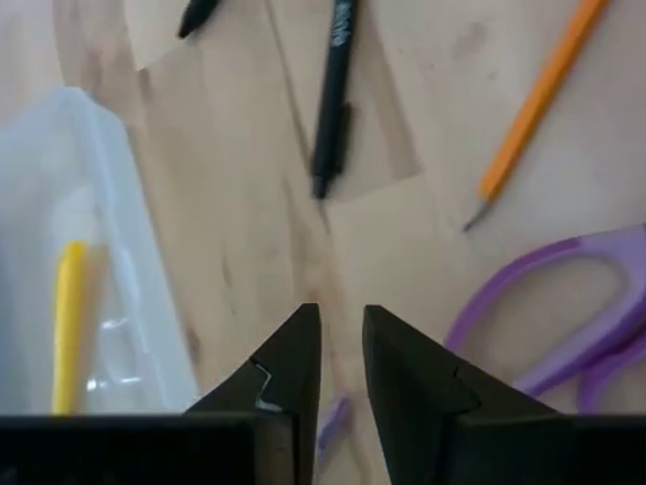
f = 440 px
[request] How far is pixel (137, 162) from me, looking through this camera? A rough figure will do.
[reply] 9 inches
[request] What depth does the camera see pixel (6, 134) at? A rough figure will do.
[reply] 9 inches
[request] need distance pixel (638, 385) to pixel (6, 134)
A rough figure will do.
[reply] 12 inches
